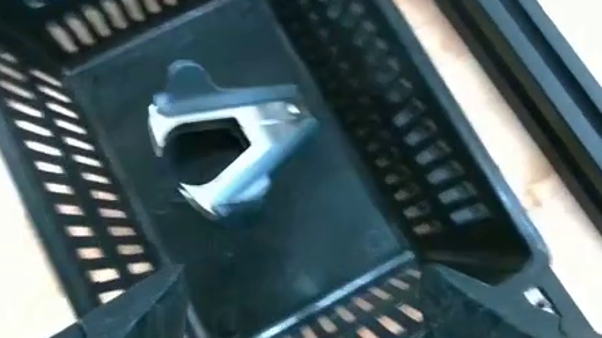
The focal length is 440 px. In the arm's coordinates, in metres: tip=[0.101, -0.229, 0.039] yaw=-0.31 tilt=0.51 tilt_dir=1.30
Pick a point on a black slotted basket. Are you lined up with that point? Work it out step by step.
Black slotted basket: at (397, 165)
Where the gripper would land: (298, 279)
Gap right in the image ≈ 0.033 m
Gap up in the image ≈ 0.040 m
Image right, in the arm's axes = (cos(yaw), sin(yaw)) = (cos(-0.31), sin(-0.31)) = (0.952, -0.305)
Image up, in the arm's axes = (-sin(yaw), cos(yaw)) = (0.305, 0.952)
Move = gap right × image right + gap up × image up = 0.033 × (0.952, -0.305) + 0.040 × (0.305, 0.952) = (0.044, 0.028) m
Goal = tip + move = (0.101, -0.229) + (0.044, 0.028) = (0.145, -0.201) m
Distance to move = √(0.044² + 0.028²) = 0.052 m
Lined up (within 0.02 m)? 0.052 ≥ 0.02, so no
